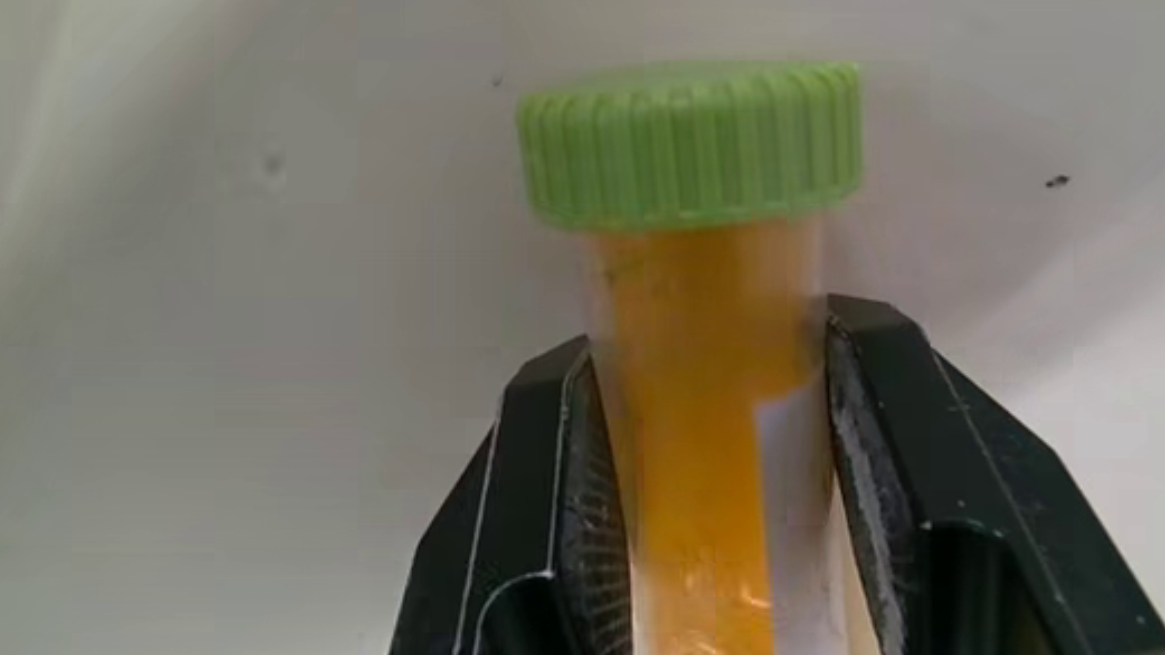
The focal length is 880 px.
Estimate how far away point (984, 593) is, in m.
0.064
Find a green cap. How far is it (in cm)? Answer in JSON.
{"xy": [696, 144], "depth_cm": 7.5}
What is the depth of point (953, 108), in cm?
9.5
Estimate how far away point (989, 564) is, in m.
0.063
